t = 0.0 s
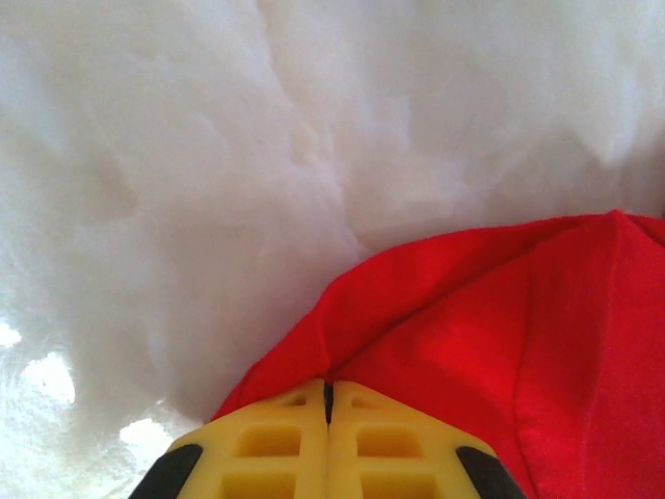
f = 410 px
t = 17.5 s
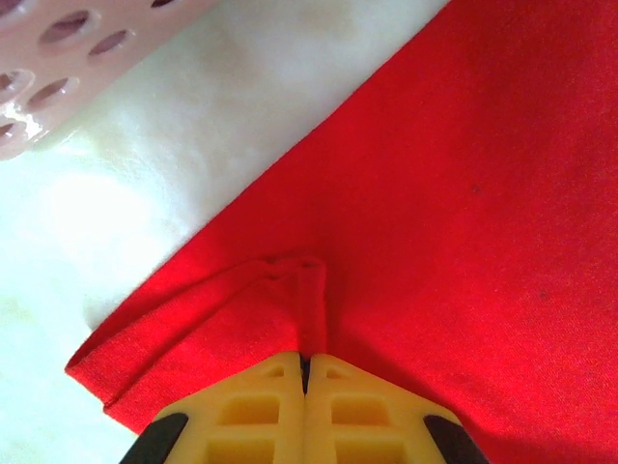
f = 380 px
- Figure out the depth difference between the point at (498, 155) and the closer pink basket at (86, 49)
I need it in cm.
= 2.8
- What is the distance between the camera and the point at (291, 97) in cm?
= 9.6
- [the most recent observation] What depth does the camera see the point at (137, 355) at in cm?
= 11.3
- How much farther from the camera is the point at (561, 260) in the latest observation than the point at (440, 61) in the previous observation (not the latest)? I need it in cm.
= 2.5
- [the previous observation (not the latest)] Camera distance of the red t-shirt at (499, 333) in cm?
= 9.5
